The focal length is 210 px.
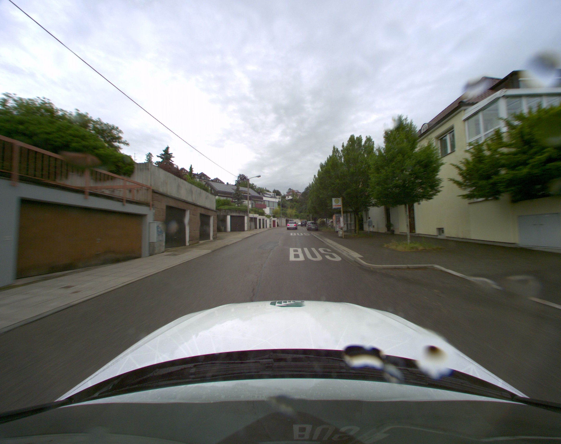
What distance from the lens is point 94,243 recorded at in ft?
24.3

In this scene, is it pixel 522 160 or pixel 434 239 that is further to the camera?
pixel 434 239

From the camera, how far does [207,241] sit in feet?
52.5

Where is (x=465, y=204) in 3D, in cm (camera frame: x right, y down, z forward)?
(952, -82, 1102)

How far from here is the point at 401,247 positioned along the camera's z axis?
10302mm

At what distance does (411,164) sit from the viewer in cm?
963

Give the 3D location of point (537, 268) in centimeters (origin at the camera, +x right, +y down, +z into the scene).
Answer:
(690, 129, 573)

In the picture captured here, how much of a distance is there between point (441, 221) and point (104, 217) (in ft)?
56.0

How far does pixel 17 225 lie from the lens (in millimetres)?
5172

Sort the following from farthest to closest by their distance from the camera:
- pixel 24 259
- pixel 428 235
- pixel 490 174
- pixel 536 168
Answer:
pixel 428 235
pixel 490 174
pixel 536 168
pixel 24 259

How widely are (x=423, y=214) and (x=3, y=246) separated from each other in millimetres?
18945

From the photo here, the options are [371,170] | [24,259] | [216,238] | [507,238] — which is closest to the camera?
[24,259]

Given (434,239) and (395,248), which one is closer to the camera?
(395,248)

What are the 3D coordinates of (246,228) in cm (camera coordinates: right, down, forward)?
(-590, 123, 3233)

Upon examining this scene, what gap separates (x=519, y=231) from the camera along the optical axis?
8481mm

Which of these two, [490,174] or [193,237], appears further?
[193,237]

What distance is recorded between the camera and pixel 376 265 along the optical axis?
23.0ft

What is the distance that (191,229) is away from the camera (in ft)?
46.5

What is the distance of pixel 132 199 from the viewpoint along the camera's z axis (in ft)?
32.4

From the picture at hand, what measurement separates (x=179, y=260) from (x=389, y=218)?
1852 cm

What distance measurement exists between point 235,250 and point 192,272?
4943 millimetres

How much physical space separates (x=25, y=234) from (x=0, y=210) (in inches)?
35.1

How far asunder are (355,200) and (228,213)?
19.6 metres
